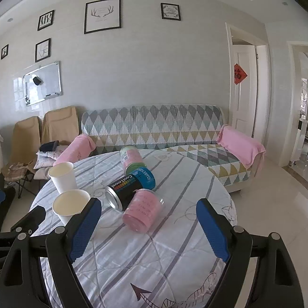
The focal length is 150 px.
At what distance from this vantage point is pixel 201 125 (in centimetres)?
152.7

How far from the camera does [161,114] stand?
1471mm

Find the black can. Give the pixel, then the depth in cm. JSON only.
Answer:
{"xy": [127, 188], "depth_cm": 29.9}

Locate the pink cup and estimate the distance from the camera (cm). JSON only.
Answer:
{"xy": [142, 209], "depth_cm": 24.1}

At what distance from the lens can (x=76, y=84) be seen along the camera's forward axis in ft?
4.365

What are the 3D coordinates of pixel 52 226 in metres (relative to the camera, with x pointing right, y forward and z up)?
(-0.225, 0.237, -0.160)

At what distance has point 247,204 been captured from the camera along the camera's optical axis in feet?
3.847

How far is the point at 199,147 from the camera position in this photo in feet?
4.893

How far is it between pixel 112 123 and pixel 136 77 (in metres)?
0.578

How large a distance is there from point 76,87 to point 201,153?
151.3 cm

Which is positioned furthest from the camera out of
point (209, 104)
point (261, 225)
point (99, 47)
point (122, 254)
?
point (209, 104)

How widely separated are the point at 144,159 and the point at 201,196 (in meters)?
0.248

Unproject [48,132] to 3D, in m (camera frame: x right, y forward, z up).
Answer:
(-1.225, 1.378, 0.277)

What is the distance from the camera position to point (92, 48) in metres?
1.191

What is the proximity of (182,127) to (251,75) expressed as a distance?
191.1 centimetres

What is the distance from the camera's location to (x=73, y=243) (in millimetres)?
61

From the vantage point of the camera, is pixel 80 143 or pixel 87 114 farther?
pixel 87 114

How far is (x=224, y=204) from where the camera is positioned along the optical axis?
30.6cm

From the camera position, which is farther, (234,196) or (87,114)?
(87,114)
